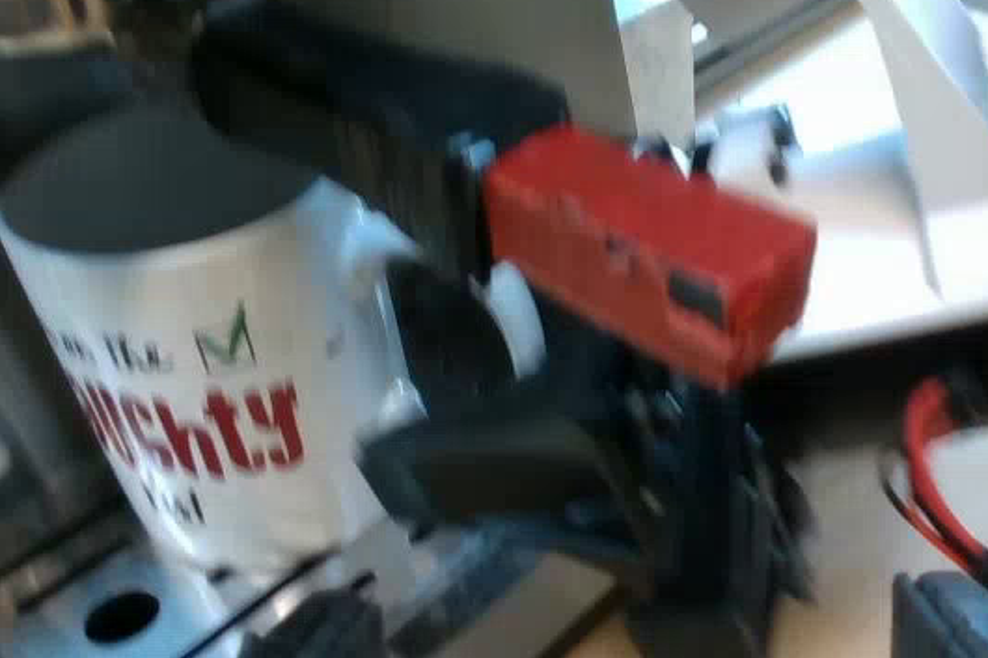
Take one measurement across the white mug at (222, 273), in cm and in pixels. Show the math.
True size ~ 12.1 cm
Edge pixels: (141, 107), (352, 537)
Size in pixels = sqrt((352 - 141)**2 + (537 - 107)**2) = 479 px
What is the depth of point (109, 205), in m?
0.254
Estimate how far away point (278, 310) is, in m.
0.253
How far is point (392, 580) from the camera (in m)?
0.293
